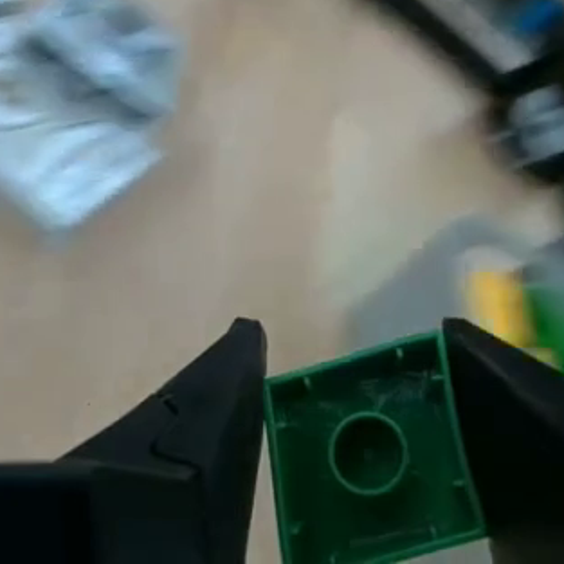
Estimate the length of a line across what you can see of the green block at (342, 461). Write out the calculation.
Actual span ~ 3.0 cm
Edge pixels: (274, 477), (459, 436)
Span in the image = sqrt((459 - 274)**2 + (477 - 436)**2) = 189 px
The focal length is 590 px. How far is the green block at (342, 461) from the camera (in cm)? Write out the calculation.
Depth = focal length * actual span / span in the image = 590 * 3.0 / 189 = 9.4 cm
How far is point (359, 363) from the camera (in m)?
0.09
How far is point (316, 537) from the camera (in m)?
0.09
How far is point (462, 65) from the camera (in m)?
0.63
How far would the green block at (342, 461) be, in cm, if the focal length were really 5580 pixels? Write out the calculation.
Depth = focal length * actual span / span in the image = 5580 * 3.0 / 189 = 88.6 cm
